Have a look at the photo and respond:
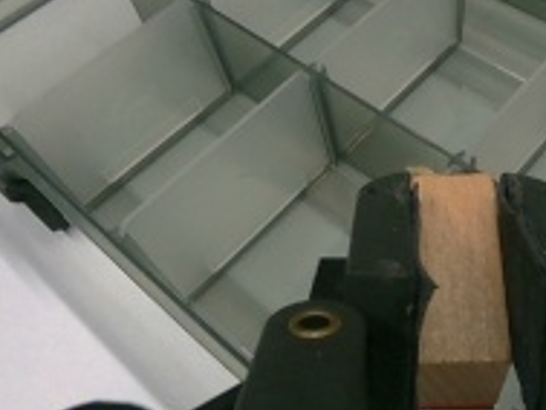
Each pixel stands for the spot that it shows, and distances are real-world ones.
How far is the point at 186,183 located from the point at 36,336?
7.0 cm

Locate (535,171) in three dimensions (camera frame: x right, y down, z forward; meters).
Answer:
(0.078, -0.010, 0.177)

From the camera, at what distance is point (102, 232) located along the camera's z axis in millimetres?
150

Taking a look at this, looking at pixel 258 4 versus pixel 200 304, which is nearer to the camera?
pixel 200 304

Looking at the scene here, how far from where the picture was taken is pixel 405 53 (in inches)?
7.49

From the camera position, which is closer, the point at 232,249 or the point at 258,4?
the point at 232,249

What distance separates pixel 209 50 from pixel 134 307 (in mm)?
81

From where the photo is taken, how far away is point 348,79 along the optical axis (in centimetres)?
17.7

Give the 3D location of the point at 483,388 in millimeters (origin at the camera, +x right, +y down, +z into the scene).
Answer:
(30, 26, 86)

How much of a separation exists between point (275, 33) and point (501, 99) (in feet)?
0.267

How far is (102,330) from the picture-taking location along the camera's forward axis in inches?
7.31

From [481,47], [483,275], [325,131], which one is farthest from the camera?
[481,47]

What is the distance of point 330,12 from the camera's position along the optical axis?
231 mm

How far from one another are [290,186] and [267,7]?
0.220ft

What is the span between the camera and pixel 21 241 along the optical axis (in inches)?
8.21

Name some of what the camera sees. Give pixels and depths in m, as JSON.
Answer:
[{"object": "small wooden block", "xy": [457, 275], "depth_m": 0.086}]

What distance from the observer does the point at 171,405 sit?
16.9 cm

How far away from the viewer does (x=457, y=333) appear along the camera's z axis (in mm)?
82
